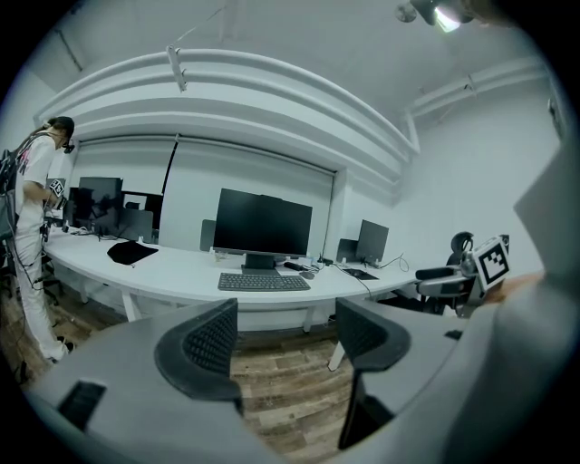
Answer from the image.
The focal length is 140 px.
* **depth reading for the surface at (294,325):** 131 centimeters
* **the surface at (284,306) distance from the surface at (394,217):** 202 centimeters
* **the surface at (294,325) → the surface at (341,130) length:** 218 centimeters
